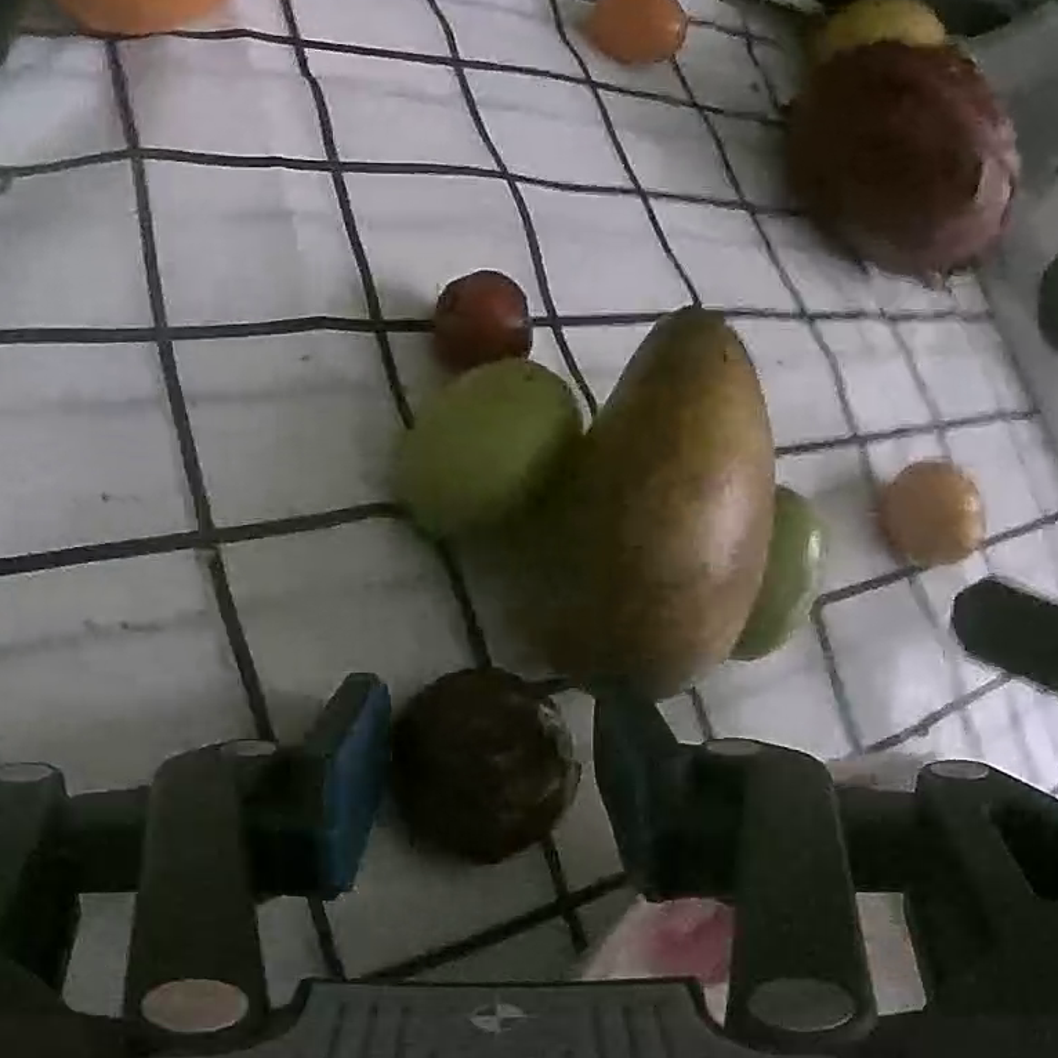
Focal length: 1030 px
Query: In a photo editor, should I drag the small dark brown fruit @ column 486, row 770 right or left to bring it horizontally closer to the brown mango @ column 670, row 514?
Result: right
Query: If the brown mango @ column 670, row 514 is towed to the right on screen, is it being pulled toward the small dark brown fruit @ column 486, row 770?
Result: no
